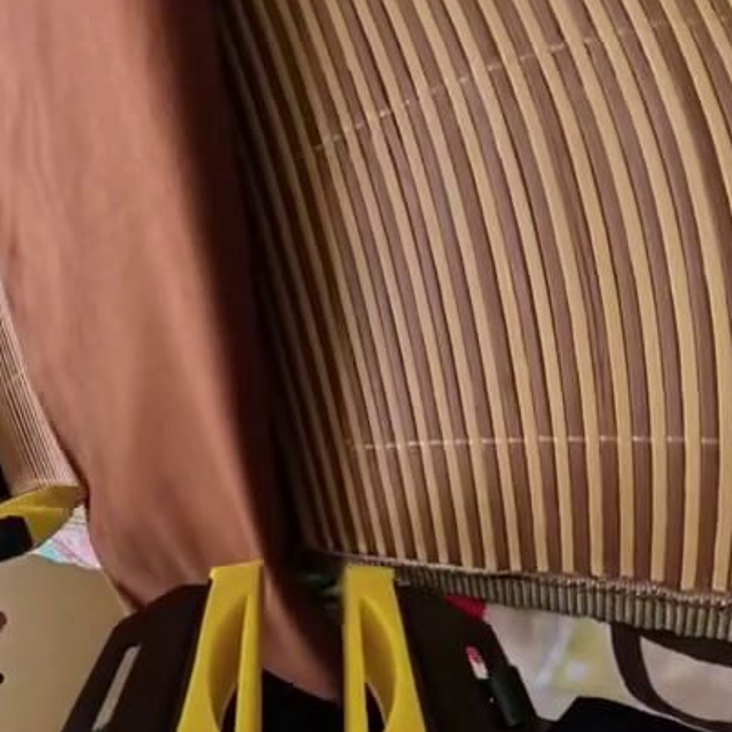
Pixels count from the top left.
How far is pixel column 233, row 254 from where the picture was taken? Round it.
approximately 21 cm
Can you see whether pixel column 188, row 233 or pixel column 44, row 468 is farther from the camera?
pixel column 44, row 468
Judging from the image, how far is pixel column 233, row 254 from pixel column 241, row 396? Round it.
approximately 6 cm
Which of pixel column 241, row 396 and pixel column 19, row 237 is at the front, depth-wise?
pixel column 241, row 396
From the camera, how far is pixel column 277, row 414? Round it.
approximately 23 cm
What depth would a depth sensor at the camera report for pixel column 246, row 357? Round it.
approximately 22 cm
